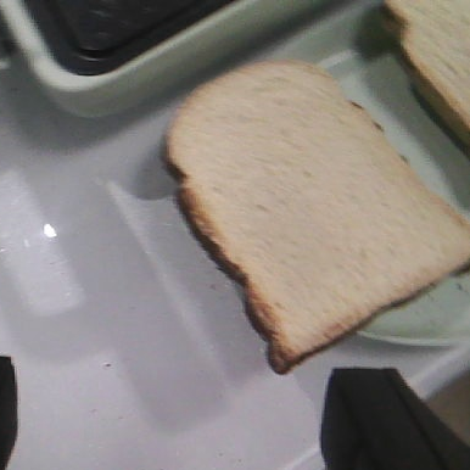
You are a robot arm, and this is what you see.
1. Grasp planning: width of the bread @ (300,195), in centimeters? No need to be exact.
Roughly 10 centimeters
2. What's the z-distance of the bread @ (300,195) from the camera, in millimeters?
Roughly 268 millimeters
